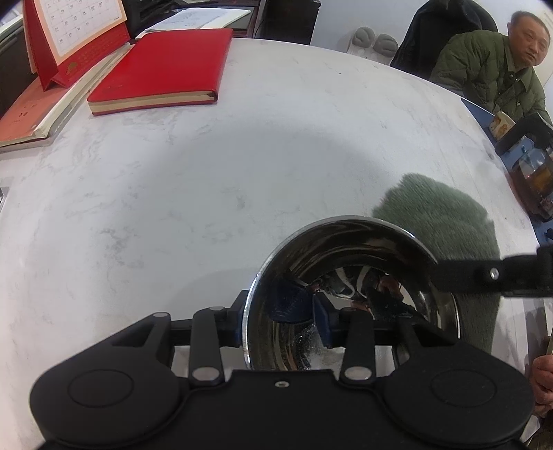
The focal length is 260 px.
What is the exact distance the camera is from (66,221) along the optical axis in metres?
0.179

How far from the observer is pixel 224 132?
0.821ft

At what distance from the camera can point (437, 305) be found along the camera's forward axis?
13.6 centimetres

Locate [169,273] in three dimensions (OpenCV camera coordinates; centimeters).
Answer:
(-8.4, 2.6, 17.8)

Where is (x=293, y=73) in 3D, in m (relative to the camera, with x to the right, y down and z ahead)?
(0.017, -0.249, 0.331)

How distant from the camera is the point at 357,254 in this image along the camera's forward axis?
148 millimetres

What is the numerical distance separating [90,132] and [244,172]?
21.1 centimetres

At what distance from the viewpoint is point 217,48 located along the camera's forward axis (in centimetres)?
30.9

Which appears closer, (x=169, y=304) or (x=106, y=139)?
(x=169, y=304)

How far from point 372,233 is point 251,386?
0.110 metres

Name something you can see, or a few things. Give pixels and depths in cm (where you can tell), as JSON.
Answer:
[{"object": "green jacket", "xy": [484, 69]}, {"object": "white marble table", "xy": [207, 180], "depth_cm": 22.0}, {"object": "red notebook", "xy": [159, 65], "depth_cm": 26.8}, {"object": "glass teapot", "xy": [532, 176]}, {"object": "green fluffy cloth", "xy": [446, 221], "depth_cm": 14.0}, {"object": "shiny steel bowl", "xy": [352, 262], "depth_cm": 15.0}]

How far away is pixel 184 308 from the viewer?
169mm

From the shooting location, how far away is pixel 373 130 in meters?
0.292

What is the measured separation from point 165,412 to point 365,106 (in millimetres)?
383

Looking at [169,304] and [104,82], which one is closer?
[169,304]

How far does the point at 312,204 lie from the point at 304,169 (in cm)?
4.1

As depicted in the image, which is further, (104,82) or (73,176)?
(104,82)

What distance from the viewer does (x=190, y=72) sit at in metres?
0.266
